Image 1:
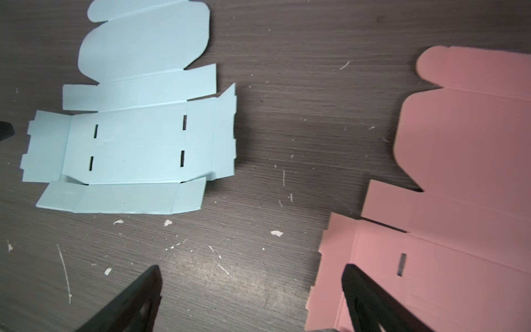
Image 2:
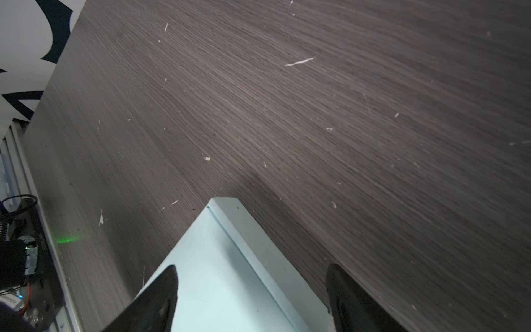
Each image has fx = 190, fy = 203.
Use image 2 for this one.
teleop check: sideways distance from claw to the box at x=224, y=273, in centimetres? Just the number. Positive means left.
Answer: +1.7
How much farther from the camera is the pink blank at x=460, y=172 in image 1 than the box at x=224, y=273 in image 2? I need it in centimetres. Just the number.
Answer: 5.2
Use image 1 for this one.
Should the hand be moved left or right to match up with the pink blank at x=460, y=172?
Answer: right
